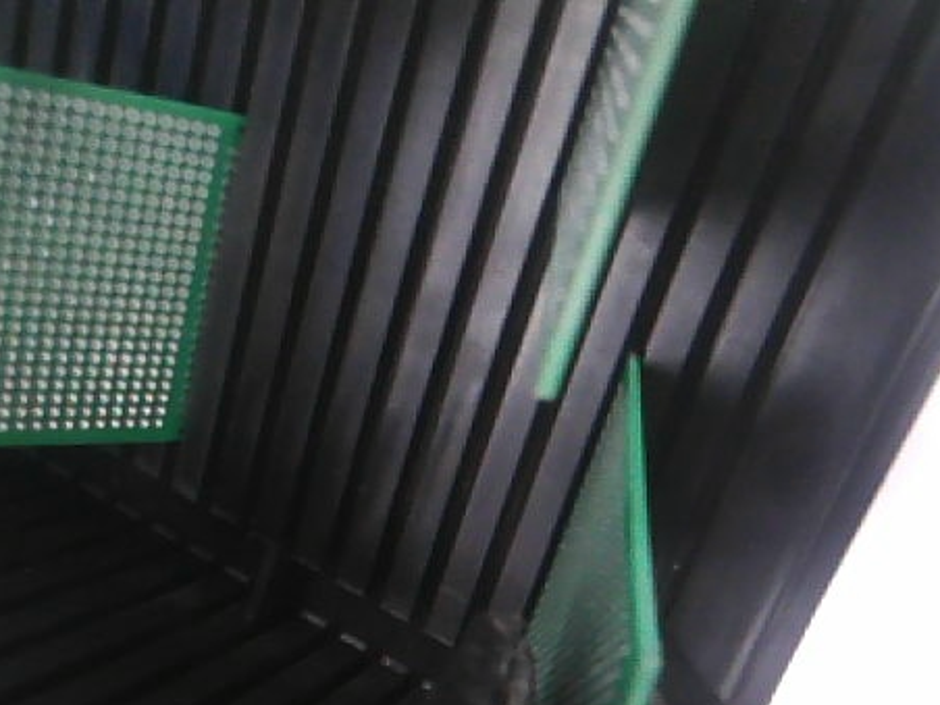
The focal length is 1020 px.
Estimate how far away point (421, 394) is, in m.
0.165
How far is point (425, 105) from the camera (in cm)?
15.3
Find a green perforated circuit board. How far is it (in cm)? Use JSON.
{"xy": [55, 202], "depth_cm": 14.9}
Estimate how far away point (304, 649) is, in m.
0.177
